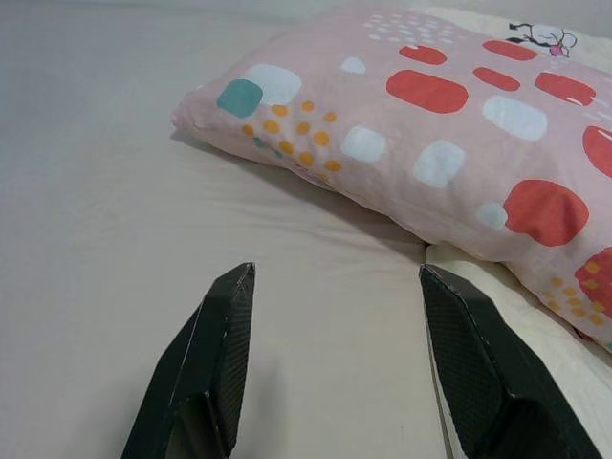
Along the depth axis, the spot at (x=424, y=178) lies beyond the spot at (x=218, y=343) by 26.7 cm.
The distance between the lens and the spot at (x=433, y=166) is 34.1 cm.
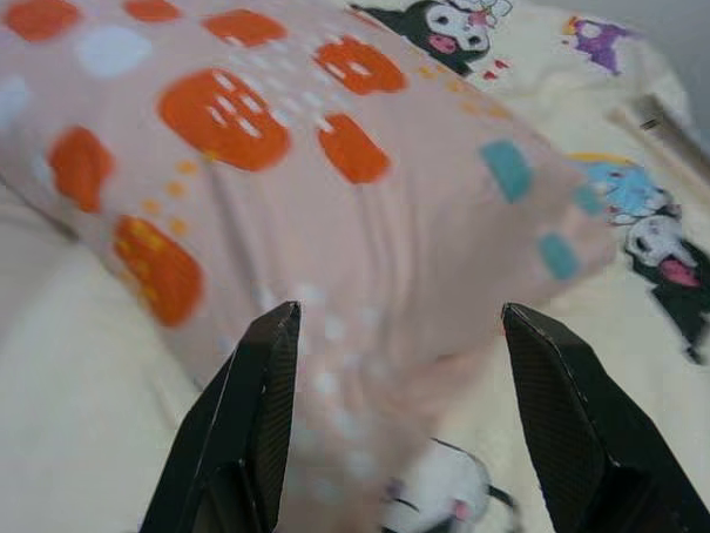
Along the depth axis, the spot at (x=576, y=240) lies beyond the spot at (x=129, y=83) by 10.7 cm.
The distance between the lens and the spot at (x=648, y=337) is 42.8 cm.
